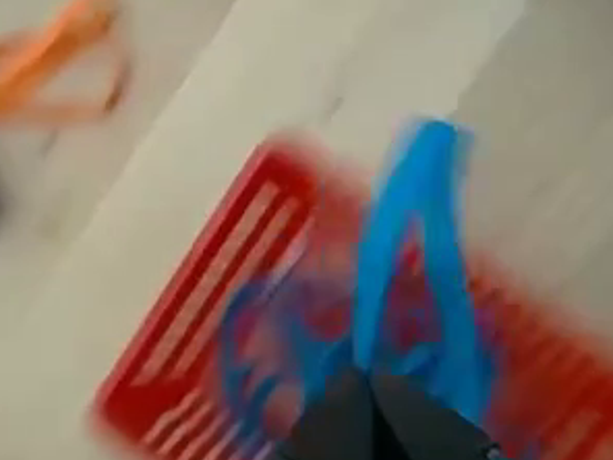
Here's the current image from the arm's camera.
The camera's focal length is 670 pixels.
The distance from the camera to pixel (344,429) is 7.8 centimetres.
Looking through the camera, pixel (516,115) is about 25.5 centimetres away.
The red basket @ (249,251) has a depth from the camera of 24.3 centimetres.
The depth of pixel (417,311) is 24.9 centimetres.
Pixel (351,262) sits 25.9 centimetres from the camera.
